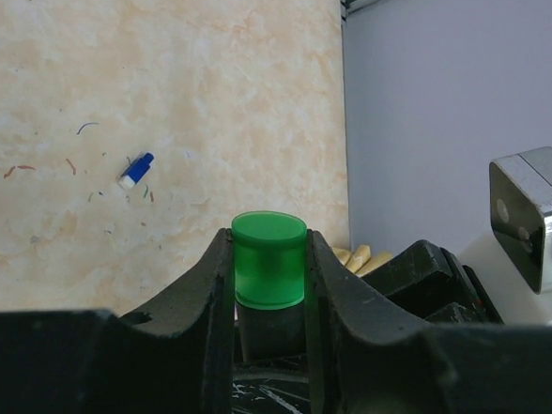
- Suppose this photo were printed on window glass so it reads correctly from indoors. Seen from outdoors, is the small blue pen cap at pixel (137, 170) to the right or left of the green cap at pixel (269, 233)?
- right
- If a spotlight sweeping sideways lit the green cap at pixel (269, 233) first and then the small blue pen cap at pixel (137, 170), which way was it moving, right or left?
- left
